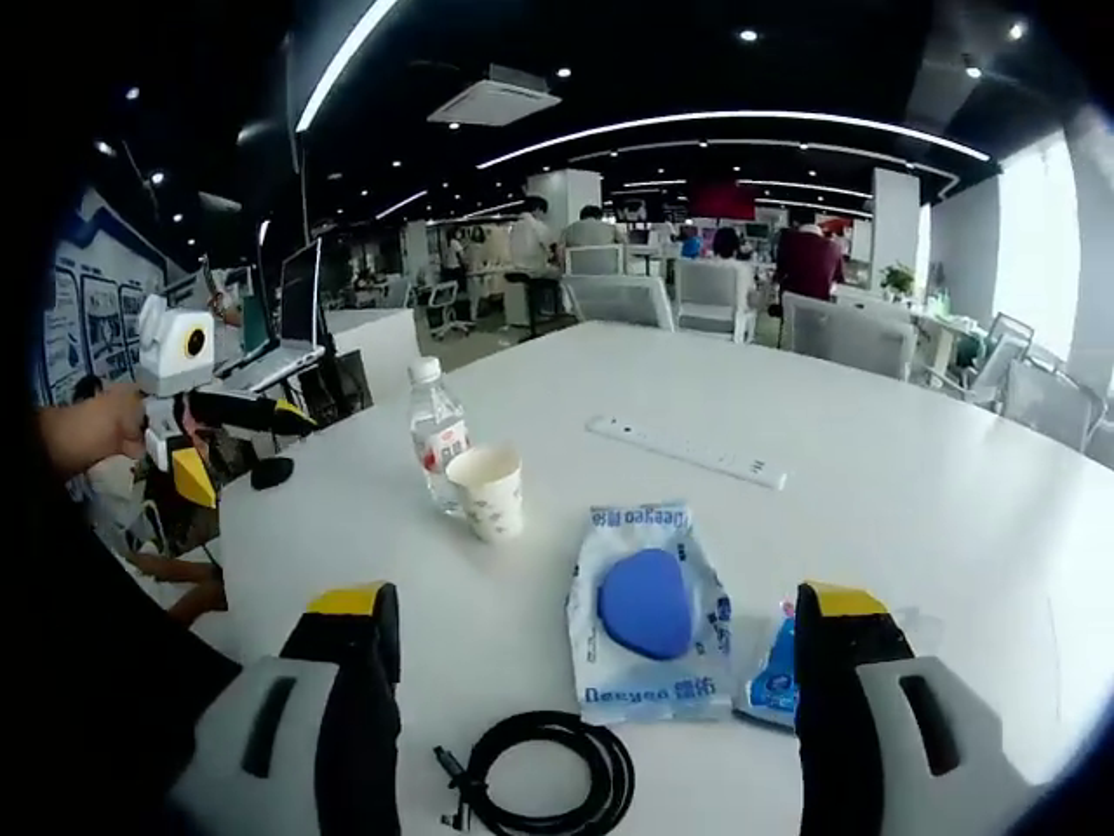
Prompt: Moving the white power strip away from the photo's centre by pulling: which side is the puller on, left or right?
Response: Right

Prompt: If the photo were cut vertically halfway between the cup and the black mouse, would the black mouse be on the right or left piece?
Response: Left

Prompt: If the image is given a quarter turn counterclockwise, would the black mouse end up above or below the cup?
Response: Below

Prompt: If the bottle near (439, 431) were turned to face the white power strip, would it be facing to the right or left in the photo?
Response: Right

